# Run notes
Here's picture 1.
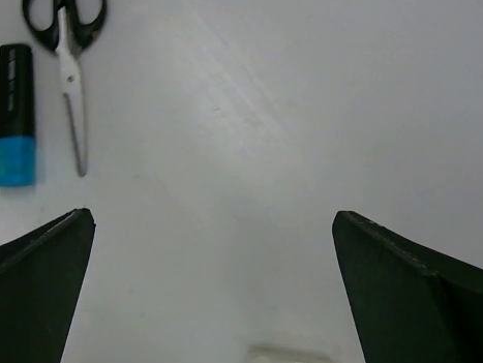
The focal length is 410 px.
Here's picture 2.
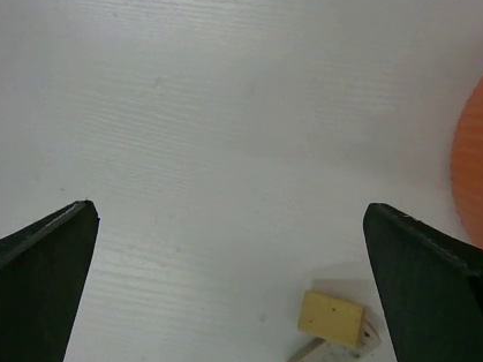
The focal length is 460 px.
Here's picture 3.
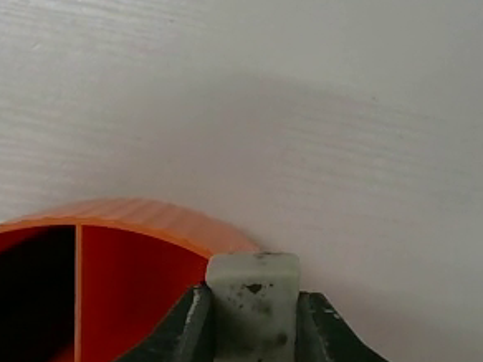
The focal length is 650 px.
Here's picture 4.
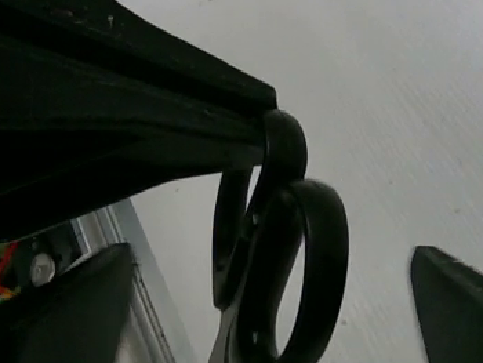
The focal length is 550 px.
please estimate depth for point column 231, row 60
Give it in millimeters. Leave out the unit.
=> 376
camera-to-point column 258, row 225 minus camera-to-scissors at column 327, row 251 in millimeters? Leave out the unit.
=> 24
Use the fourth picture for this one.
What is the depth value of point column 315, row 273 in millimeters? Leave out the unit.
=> 103
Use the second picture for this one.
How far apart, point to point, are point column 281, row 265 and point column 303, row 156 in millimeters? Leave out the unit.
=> 64
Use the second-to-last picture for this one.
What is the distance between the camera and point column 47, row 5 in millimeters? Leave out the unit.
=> 252
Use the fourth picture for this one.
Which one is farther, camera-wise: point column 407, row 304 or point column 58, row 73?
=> point column 407, row 304
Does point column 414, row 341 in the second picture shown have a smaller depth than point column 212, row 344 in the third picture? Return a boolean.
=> True
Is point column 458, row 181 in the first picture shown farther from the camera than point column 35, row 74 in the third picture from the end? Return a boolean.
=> True
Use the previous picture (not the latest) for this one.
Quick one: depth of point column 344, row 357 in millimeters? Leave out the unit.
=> 97
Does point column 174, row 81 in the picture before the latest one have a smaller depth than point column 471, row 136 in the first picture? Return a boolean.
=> True
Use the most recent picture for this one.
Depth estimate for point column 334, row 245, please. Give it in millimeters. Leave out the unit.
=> 103
